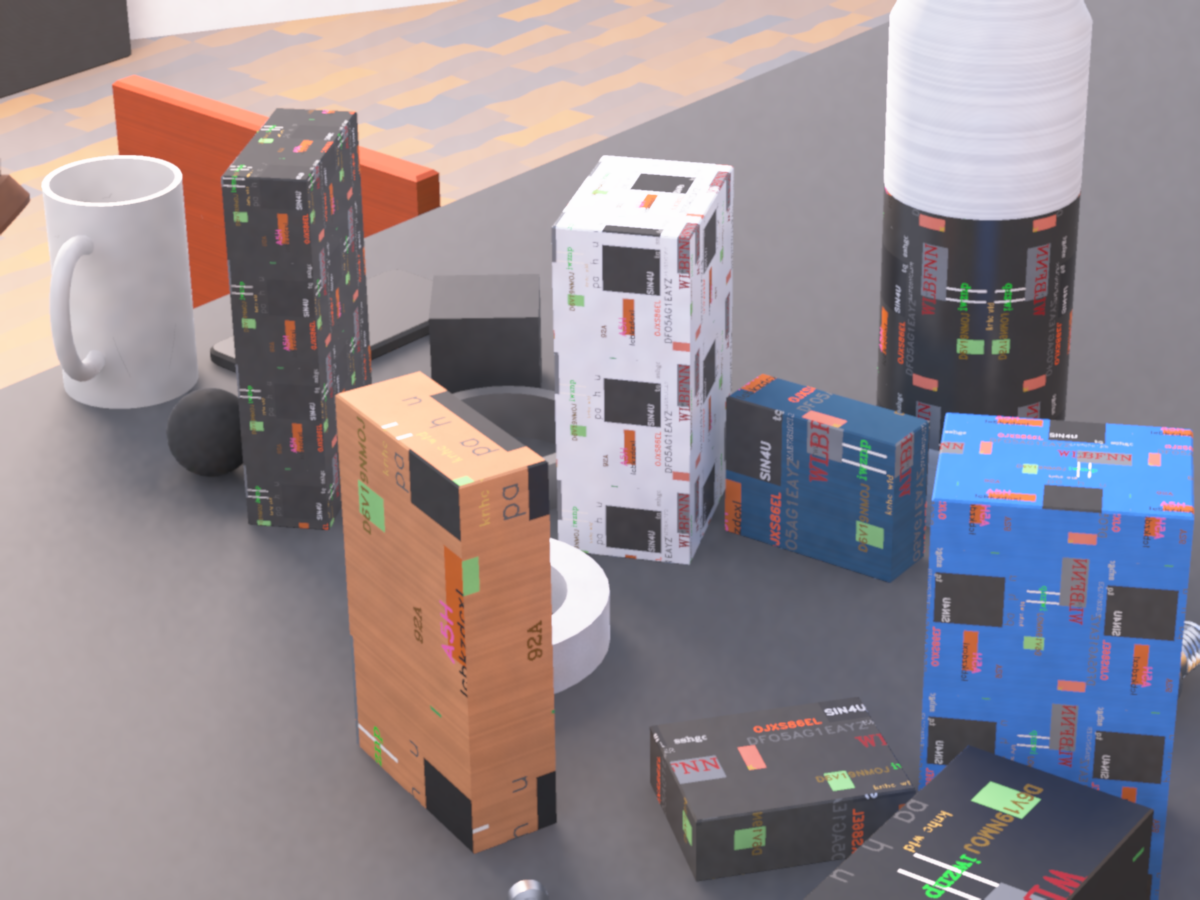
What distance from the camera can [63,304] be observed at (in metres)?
1.353

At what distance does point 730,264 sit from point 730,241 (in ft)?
0.038

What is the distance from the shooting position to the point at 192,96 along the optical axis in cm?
283.9

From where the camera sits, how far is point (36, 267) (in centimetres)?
365.2

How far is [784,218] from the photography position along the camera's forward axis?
1632mm

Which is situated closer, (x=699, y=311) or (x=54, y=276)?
(x=699, y=311)

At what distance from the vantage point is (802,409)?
124.2 cm

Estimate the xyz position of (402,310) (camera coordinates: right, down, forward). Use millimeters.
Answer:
(-107, -75, 1499)

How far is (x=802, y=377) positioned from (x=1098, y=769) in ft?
1.527

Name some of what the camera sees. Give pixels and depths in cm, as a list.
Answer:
- mug (120, 281): 138.2 cm

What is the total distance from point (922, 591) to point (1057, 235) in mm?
169

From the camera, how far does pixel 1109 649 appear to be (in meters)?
0.980

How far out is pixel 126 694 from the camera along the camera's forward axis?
116.6 centimetres

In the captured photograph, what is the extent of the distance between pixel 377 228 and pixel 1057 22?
5.106ft

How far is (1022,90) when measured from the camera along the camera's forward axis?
3.898 ft

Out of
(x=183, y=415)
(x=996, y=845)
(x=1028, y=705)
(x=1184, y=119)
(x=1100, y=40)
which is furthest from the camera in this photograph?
(x=1100, y=40)

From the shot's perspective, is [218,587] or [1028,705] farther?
[218,587]

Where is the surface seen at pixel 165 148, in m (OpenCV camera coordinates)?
(-0.448, -0.311, 2.866)
